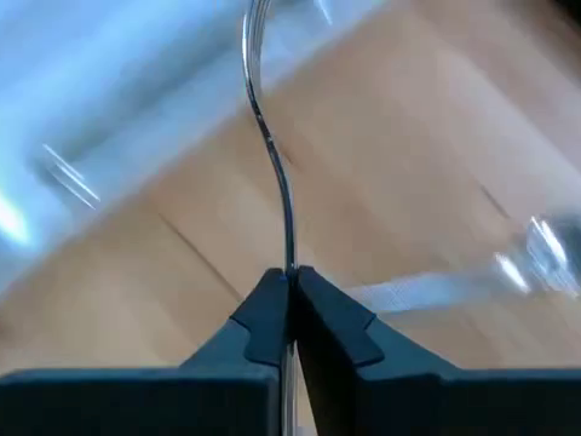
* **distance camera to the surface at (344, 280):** 7.6 in.
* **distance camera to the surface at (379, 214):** 7.8 in.
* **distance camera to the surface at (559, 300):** 7.9 in.
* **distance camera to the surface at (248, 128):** 7.8 in.
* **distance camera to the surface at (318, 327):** 3.1 in.
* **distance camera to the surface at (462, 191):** 8.0 in.
